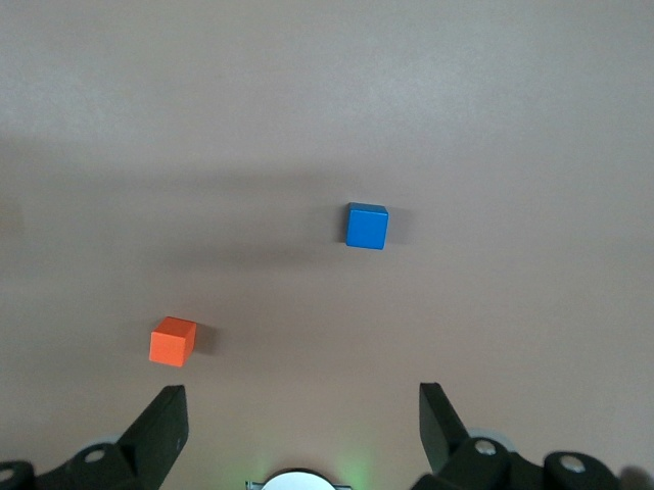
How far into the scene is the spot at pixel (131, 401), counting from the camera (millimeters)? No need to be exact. 659
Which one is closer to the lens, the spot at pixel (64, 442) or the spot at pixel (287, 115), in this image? spot at pixel (287, 115)
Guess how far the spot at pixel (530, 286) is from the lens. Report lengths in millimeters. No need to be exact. 577
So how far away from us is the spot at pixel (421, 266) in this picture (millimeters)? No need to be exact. 574
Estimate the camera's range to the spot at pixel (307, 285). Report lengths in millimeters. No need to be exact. 588
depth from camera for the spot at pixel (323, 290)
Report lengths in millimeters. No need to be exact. 590
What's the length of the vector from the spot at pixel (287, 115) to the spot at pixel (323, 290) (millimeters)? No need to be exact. 252
